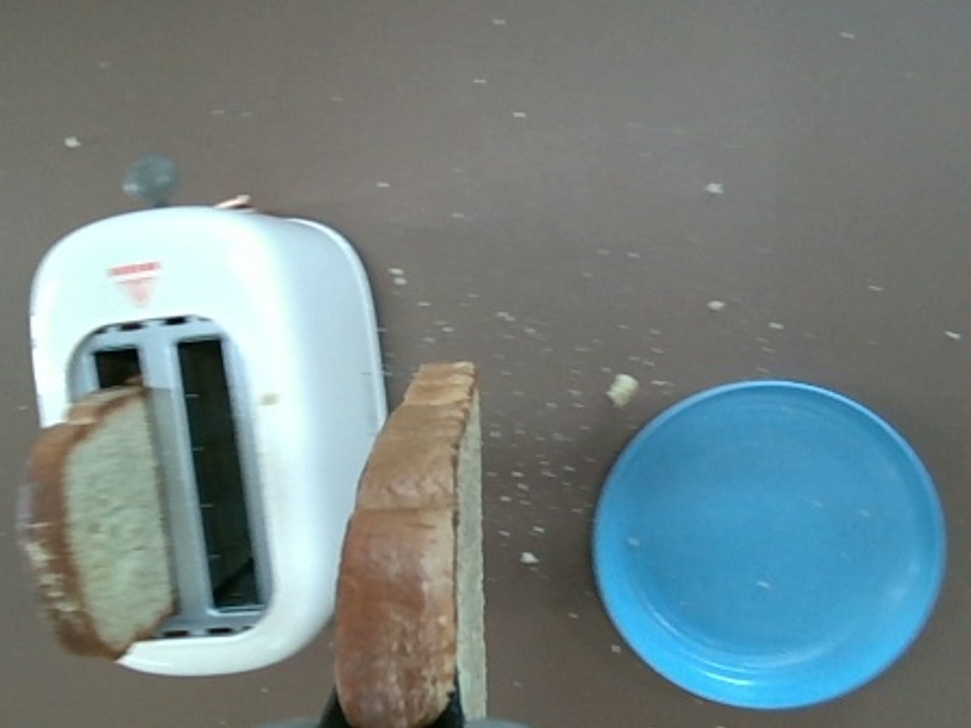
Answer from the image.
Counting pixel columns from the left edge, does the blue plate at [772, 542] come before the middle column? No
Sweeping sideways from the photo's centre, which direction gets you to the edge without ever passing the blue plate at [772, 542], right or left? Left
